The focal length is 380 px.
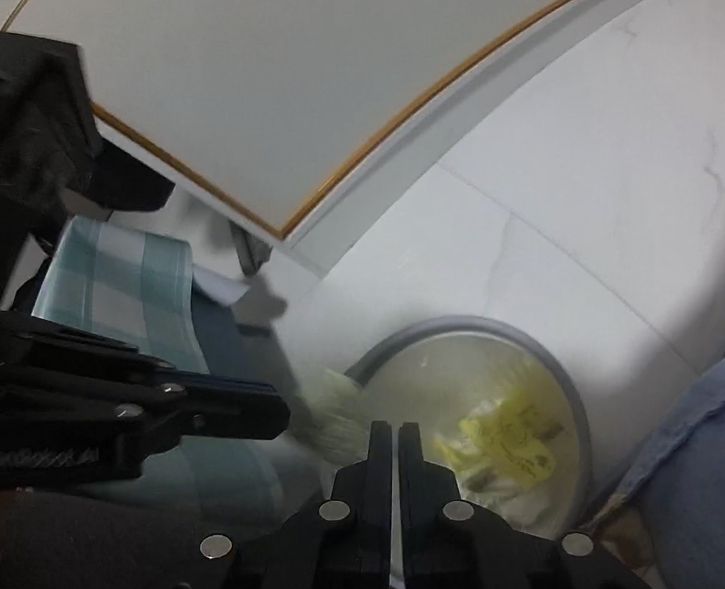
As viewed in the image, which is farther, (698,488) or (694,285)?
(694,285)

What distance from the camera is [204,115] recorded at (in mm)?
447

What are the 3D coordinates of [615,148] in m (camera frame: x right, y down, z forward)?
(0.410, -0.256, 0.504)

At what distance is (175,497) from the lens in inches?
10.19

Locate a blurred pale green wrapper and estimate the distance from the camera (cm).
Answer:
(334, 407), 14.6 cm

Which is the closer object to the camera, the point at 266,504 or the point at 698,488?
the point at 698,488

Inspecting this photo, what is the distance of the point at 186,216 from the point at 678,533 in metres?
1.42

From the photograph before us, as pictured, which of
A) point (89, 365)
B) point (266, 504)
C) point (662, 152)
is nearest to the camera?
point (89, 365)

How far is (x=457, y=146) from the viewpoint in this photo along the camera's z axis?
2.249 feet

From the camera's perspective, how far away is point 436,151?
0.68 m

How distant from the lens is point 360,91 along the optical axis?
1.765 ft

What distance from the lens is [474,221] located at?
1.992 ft

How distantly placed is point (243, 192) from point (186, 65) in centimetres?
22.1

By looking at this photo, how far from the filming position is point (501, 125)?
649mm

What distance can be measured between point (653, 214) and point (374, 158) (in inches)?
17.90

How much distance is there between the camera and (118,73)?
0.34m

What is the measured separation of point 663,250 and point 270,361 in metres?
0.72

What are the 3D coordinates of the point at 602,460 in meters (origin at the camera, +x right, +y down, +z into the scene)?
(0.291, 0.197, 0.368)
